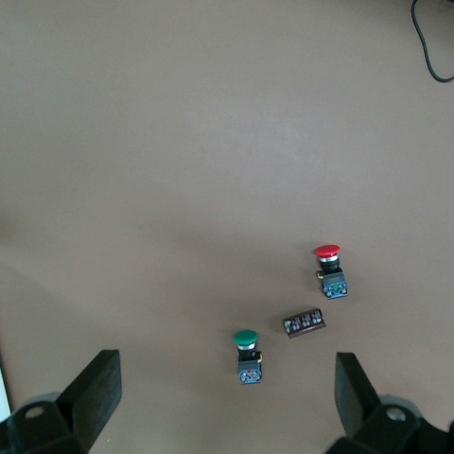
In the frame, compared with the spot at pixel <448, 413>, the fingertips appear higher.
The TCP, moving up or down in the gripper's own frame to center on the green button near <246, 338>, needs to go 16 cm down.
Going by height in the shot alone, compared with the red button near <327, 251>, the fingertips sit lower.
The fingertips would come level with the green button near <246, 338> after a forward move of 40 cm.
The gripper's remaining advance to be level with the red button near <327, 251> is 39 cm.
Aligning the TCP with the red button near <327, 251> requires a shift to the right.
